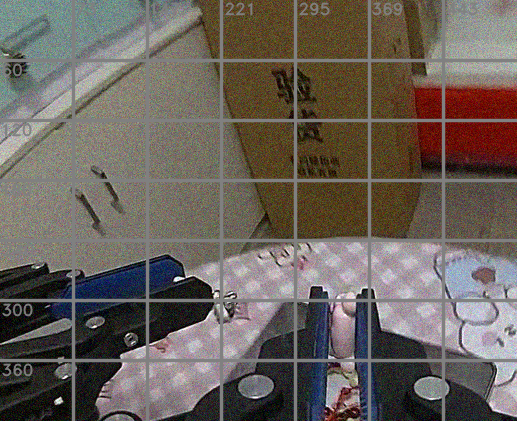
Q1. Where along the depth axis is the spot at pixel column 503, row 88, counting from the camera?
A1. 1.172 metres.

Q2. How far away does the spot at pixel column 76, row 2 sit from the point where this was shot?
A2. 0.871 metres.

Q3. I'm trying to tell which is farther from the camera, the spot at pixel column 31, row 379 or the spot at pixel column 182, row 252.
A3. The spot at pixel column 182, row 252.

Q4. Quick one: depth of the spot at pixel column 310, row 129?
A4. 1.150 metres.

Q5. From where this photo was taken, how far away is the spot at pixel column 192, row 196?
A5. 1.170 metres.

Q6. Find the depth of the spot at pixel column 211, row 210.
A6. 1.239 metres.

